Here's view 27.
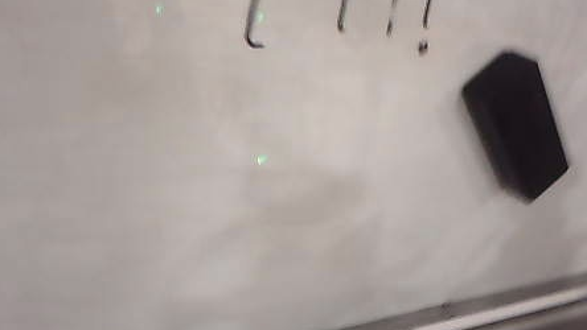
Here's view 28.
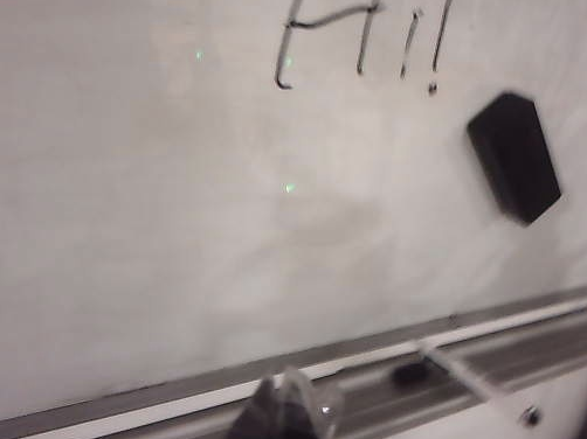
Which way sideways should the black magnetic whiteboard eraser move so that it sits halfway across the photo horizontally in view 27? Left.
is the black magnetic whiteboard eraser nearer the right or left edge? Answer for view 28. Right.
